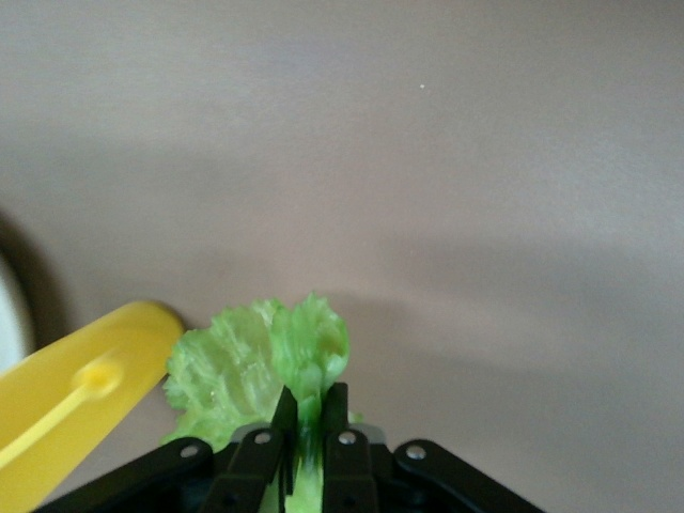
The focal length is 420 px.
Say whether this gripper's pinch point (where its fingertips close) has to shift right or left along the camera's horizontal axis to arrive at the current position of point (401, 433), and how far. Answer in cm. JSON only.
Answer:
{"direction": "right", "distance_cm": 4.4}

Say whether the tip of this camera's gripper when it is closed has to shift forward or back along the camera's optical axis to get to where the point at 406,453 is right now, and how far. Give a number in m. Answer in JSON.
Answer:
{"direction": "back", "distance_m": 0.055}

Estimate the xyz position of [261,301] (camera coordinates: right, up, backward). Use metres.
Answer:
(-0.035, -0.019, -0.176)

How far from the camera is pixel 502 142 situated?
206mm

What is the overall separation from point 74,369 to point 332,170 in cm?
15.0

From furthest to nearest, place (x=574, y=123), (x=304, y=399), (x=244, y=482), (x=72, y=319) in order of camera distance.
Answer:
(x=72, y=319)
(x=574, y=123)
(x=304, y=399)
(x=244, y=482)

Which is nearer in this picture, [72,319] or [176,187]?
[176,187]

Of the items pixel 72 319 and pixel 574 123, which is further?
pixel 72 319

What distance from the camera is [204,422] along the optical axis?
15.6 centimetres

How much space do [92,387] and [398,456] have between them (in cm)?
14.0

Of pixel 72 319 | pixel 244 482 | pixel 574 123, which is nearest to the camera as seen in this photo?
pixel 244 482

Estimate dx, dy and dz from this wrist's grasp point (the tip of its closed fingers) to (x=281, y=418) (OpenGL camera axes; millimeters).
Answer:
(-9, 9, 32)

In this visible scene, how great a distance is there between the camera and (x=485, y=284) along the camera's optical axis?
220mm

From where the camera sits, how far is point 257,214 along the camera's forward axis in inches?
8.70

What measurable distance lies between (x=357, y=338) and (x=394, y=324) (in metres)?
0.022

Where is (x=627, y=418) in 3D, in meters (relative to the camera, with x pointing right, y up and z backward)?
(0.160, -0.090, -0.231)

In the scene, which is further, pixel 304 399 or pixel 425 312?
pixel 425 312

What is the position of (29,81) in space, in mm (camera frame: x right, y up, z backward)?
(-166, 93, -216)

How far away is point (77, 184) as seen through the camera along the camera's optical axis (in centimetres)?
22.5

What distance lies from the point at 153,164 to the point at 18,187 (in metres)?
0.080

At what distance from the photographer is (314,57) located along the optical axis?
0.669ft

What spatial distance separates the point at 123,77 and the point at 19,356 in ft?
0.548

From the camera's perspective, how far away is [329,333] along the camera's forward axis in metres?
0.151

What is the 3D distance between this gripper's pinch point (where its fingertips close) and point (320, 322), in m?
0.038

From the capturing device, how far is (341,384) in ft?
0.506

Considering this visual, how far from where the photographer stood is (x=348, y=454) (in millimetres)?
110

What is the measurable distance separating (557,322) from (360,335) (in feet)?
0.350
